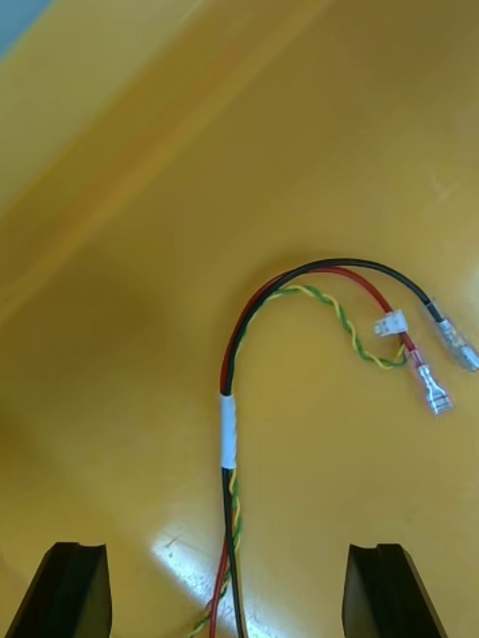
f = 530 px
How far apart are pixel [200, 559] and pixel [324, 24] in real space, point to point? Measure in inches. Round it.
The distance from pixel [200, 559] to pixel [324, 24] is 6 in.

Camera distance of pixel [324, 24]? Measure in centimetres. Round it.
Pixel [324, 24] is at a depth of 13 cm.

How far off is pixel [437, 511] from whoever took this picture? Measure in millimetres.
Pixel [437, 511] lies at roughly 166 mm from the camera.

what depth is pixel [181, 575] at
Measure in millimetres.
The depth of pixel [181, 575] is 175 mm.

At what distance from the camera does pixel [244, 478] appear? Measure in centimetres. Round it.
Relative to the camera, pixel [244, 478] sits at a depth of 16 cm.

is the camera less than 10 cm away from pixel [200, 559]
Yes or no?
no

